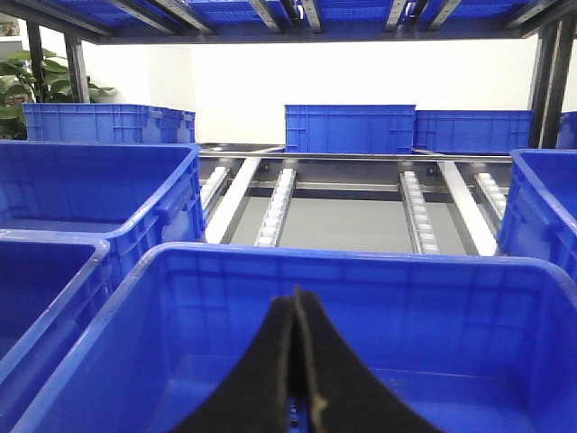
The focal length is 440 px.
Q: Is the gap between the fingertips and the blue crate seen at (360, 262) smaller than 500mm? Reply YES or NO.
A: YES
